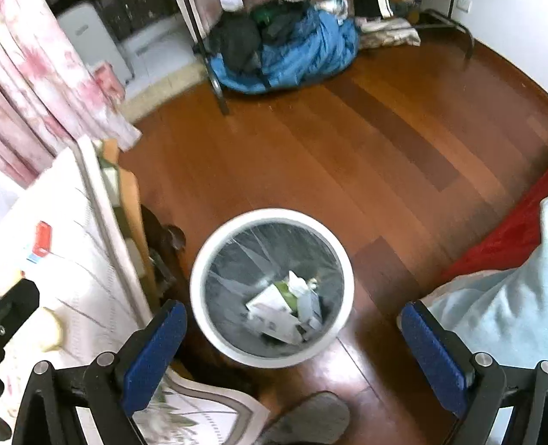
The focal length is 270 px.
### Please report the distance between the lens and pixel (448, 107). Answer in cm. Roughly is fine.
79 centimeters.

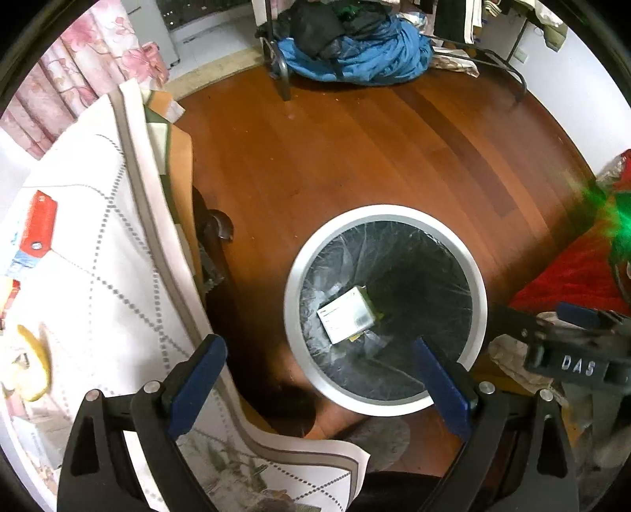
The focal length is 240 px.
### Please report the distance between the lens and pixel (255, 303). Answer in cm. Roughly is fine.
52 centimeters.

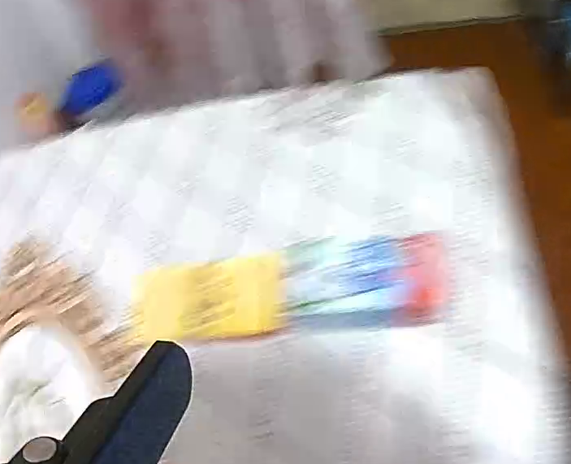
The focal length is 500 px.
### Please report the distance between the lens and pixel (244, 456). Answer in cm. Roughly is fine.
28 centimeters.

